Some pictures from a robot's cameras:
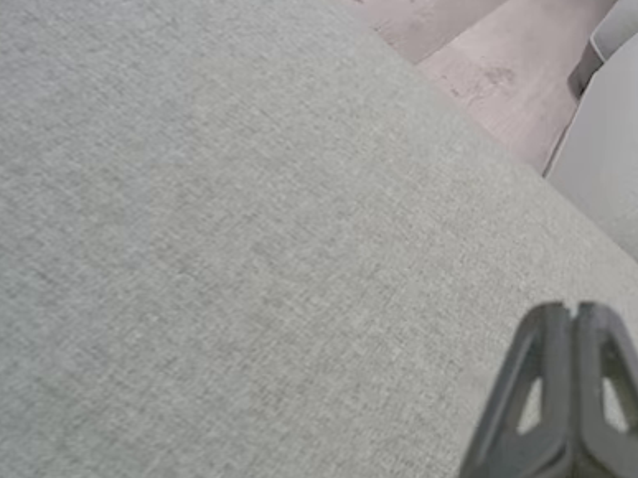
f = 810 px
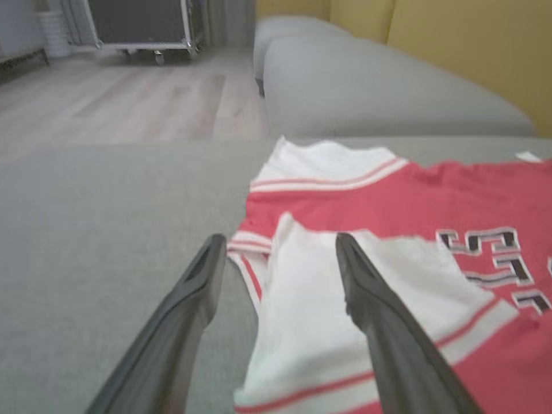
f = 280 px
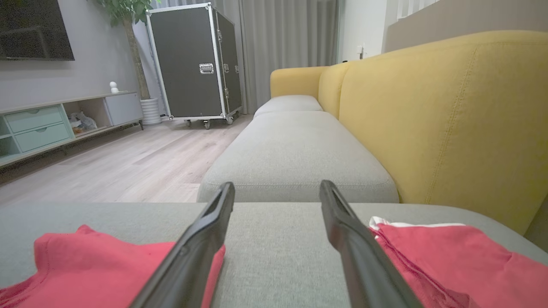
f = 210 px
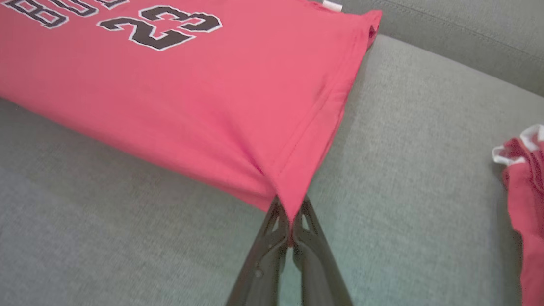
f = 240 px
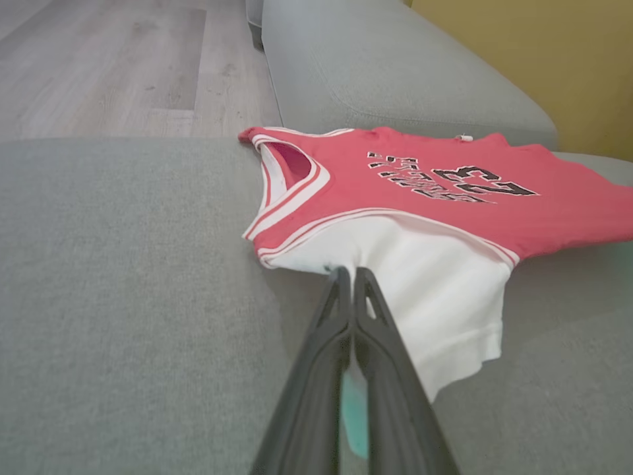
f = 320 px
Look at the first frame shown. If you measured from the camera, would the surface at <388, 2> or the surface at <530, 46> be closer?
surface at <388, 2>
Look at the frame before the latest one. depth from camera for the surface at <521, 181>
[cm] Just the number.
14.8
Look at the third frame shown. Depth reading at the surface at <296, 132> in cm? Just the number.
89.9
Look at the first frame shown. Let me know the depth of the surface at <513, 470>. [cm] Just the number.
7.4
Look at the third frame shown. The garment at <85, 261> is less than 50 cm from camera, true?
yes
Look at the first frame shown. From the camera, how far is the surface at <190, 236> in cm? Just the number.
22.6
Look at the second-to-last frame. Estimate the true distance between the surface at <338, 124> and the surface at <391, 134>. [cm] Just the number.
5.1
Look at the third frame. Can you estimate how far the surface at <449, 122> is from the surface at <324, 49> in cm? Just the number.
327.0
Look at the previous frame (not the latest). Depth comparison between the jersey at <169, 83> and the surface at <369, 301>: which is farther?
jersey at <169, 83>
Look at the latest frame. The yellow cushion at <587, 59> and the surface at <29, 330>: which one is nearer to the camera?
surface at <29, 330>
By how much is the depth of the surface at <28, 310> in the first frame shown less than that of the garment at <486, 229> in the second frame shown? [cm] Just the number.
3.3
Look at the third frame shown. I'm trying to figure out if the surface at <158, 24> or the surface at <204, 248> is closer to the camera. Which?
surface at <204, 248>
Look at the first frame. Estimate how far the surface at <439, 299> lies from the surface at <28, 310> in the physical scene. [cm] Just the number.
12.2
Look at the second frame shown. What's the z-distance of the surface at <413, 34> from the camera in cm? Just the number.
120.4
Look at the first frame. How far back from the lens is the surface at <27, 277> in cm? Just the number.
19.4
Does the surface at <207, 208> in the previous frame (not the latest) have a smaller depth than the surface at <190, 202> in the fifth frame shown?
yes
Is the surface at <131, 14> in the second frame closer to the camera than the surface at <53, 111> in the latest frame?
no
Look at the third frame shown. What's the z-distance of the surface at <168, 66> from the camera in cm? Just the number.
236.3
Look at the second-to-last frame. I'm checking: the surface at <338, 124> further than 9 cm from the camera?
yes
